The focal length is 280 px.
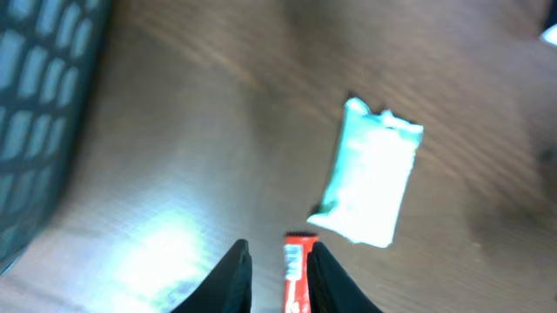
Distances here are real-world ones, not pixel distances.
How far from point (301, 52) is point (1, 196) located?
0.254 meters

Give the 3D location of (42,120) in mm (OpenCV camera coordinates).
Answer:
(-157, -24, 184)

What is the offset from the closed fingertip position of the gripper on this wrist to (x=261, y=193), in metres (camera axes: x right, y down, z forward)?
(-0.018, 0.002, 0.184)

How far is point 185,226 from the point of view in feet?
0.876

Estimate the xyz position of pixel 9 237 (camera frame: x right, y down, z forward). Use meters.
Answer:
(-0.181, 0.054, 0.187)

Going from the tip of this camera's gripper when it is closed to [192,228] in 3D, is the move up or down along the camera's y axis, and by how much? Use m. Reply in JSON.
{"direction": "down", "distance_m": 0.034}

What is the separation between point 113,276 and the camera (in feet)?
0.841

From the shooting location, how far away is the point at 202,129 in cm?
26.8

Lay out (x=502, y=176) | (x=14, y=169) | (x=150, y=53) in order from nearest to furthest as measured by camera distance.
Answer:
(x=14, y=169) → (x=150, y=53) → (x=502, y=176)

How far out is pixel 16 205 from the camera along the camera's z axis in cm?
18.2

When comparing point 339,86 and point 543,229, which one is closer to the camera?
point 339,86

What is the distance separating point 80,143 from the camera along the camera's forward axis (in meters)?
0.249

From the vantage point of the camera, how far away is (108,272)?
0.839 ft

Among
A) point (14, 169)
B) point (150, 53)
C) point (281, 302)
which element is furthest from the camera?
point (281, 302)

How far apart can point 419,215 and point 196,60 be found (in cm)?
28.4

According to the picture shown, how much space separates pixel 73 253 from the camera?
25.0 centimetres

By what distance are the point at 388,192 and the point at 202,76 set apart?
21.3 cm

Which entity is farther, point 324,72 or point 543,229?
point 543,229

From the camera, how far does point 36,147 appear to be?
0.185m

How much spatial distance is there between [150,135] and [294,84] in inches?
5.74

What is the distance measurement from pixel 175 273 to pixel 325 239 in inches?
5.90

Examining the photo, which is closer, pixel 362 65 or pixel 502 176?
pixel 362 65

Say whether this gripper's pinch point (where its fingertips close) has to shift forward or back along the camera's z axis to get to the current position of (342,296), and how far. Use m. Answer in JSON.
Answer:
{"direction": "back", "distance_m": 0.035}

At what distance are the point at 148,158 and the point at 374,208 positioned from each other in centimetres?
22.1

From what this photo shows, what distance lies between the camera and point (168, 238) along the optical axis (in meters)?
0.264

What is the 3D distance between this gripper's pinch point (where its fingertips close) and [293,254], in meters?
0.200

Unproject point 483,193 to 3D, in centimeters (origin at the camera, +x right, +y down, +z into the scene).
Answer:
(23.7, 4.3, 32.6)
